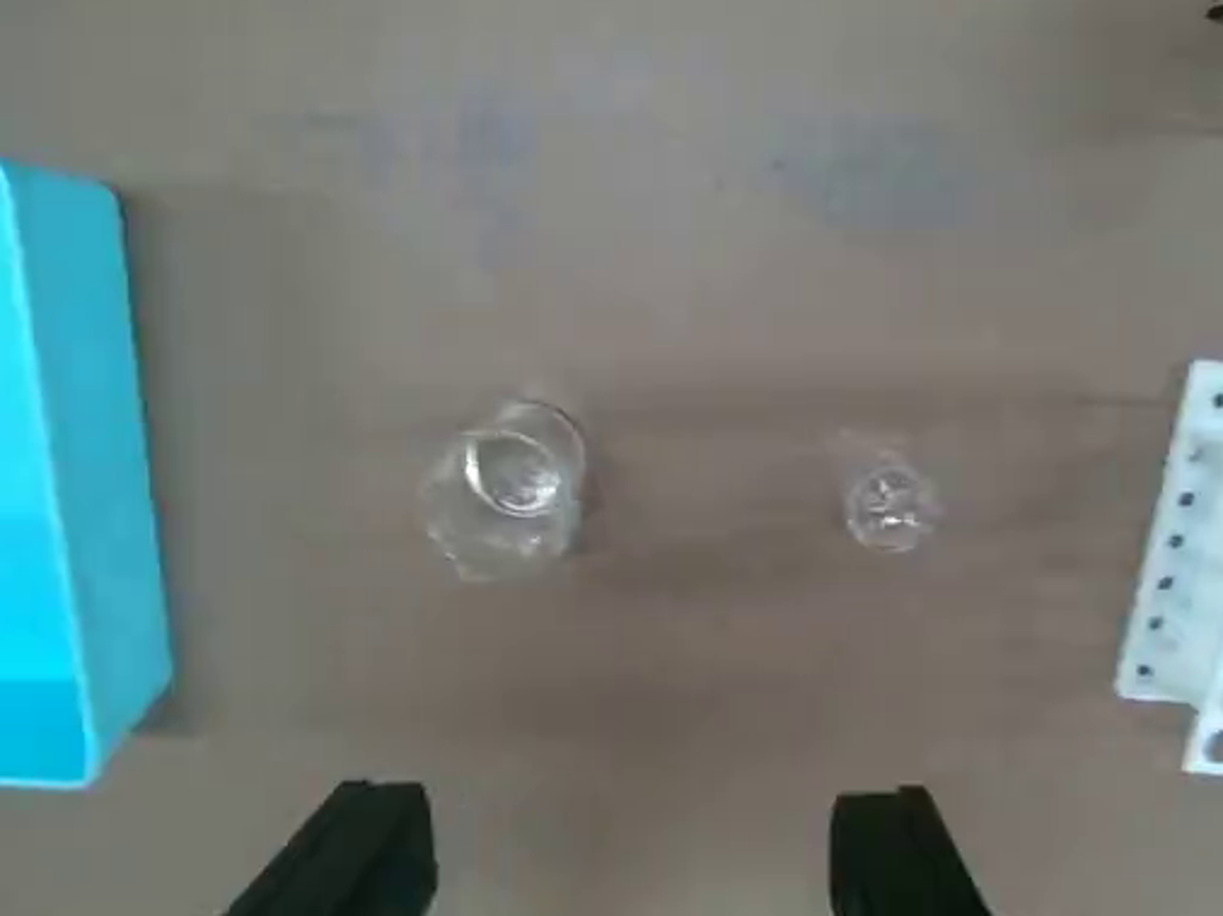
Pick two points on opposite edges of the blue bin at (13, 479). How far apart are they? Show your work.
True size ≈ 31.9 cm
Edge pixels: (45, 172), (45, 786)
Size in the image = 786 - 172 = 614 px
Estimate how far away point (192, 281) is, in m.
0.523
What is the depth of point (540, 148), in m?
0.508
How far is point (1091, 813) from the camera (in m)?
0.640
